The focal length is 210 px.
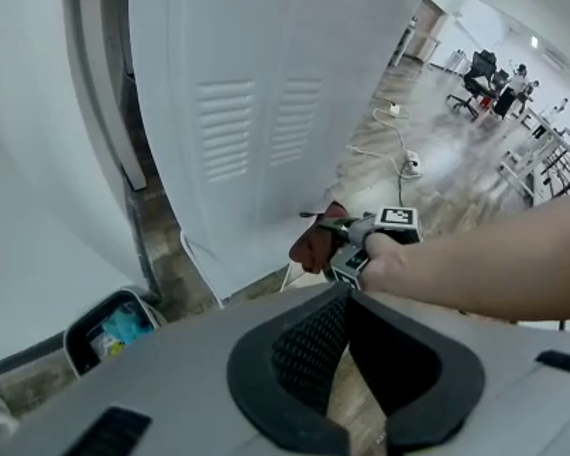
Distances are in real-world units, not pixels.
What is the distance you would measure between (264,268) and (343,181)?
635 mm

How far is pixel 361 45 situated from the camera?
0.535ft

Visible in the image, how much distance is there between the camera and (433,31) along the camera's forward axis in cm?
250.1

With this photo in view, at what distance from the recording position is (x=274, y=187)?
1.071ft

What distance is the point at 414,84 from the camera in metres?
2.289

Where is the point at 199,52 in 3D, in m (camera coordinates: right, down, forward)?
(-0.070, -0.121, 0.126)

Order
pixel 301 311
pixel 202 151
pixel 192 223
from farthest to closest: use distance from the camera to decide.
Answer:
pixel 192 223
pixel 202 151
pixel 301 311

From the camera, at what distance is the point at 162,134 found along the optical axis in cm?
17.3

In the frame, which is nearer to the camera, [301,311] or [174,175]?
[301,311]

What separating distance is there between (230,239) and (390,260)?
27.2 cm

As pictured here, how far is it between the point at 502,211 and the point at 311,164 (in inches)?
76.92

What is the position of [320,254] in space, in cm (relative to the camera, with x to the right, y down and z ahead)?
(6.0, 4.7, 36.3)

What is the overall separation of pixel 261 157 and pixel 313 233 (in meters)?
0.194

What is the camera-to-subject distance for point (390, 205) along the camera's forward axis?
1.015 metres

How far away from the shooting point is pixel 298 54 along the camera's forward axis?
0.154 metres

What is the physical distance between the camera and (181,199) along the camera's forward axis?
25.3 cm

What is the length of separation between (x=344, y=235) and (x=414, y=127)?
71.99 inches

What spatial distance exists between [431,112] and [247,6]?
269.7cm

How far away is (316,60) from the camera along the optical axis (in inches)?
6.49

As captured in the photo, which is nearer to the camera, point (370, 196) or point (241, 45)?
point (241, 45)

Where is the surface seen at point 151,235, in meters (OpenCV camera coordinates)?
(-0.470, 0.035, 0.741)

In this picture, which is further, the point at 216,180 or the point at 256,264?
the point at 256,264

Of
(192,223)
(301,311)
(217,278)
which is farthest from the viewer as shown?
(217,278)
